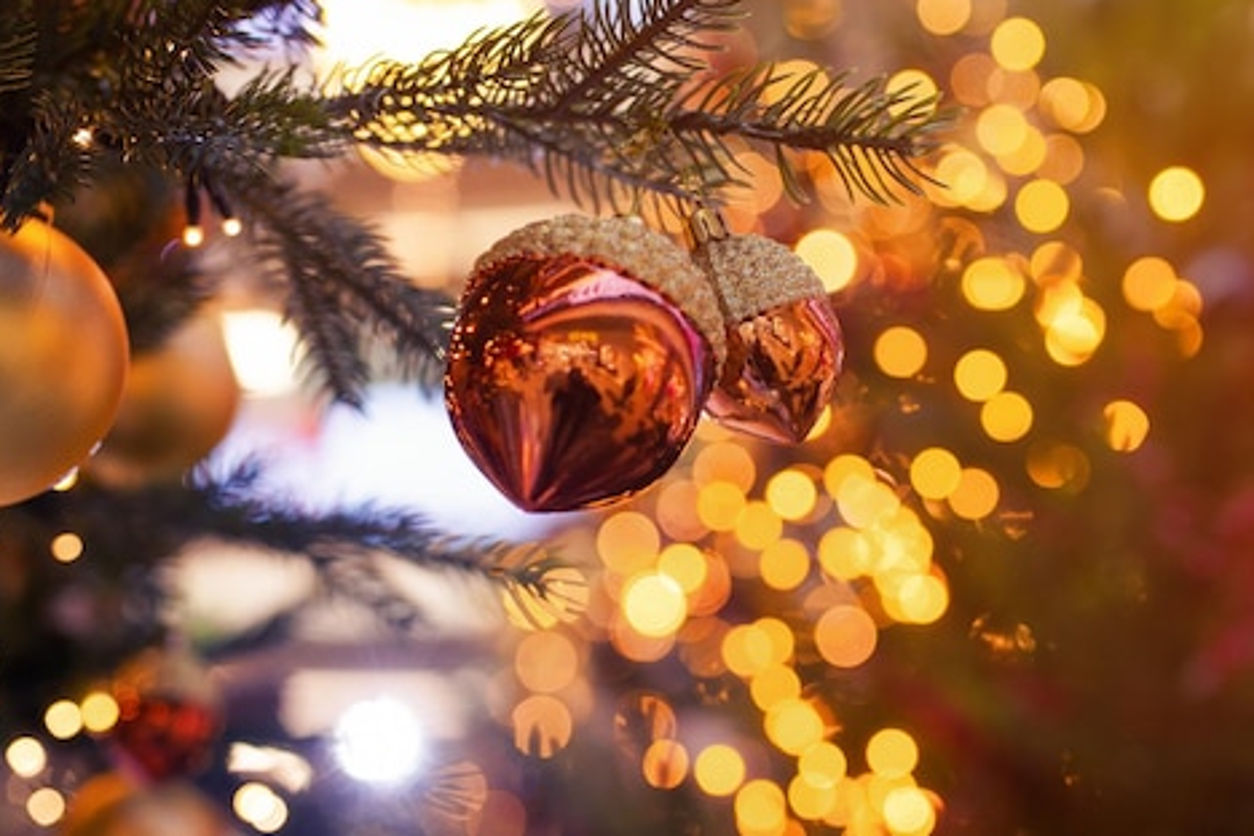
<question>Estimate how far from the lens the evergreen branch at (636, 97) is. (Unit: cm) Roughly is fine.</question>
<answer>~51 cm</answer>
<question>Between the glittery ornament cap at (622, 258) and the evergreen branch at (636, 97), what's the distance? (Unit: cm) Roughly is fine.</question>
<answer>~5 cm</answer>
